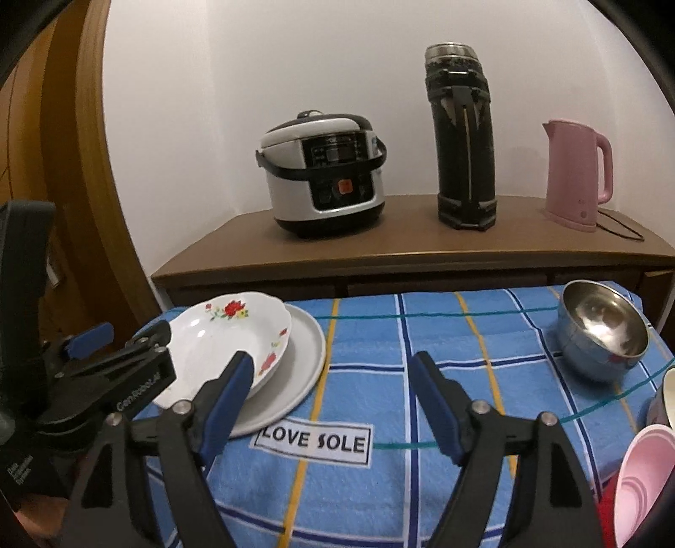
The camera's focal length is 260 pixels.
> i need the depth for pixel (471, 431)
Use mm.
It's about 63 millimetres away.
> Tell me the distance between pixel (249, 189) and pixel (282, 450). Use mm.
Just about 727 millimetres.
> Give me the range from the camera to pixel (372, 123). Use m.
About 0.579 metres from the camera.
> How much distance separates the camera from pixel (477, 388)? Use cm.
Around 18.9 centimetres.
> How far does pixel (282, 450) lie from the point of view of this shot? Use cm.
Its depth is about 17.2 centimetres.
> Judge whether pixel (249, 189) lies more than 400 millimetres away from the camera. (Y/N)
Y
